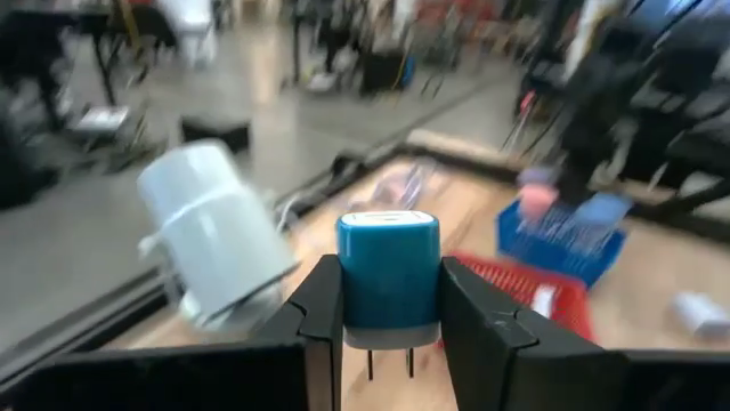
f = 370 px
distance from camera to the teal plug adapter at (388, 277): 0.093 meters
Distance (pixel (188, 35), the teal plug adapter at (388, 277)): 5.285 meters
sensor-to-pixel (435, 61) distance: 4.900 meters
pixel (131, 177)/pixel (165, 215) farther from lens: pixel (131, 177)
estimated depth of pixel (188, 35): 4.425 meters
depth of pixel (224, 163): 0.352 meters
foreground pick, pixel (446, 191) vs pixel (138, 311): pixel (138, 311)
